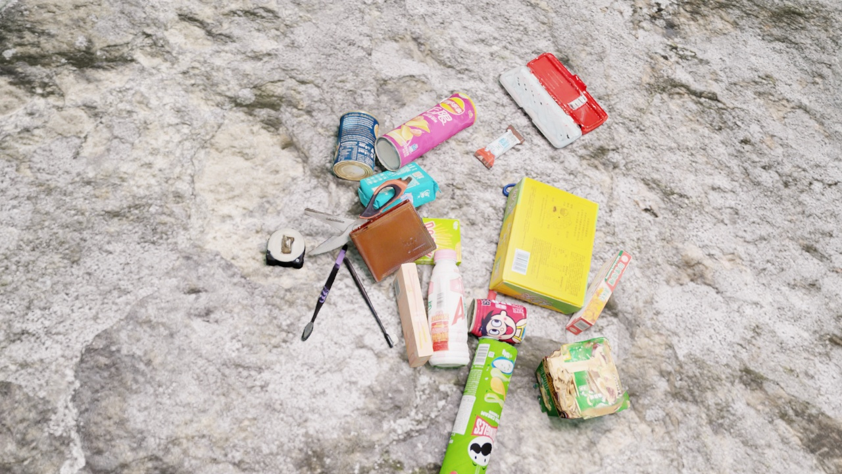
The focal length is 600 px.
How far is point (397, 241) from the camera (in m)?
1.005
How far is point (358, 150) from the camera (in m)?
1.083
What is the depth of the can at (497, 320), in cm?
103.1
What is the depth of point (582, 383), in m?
0.936
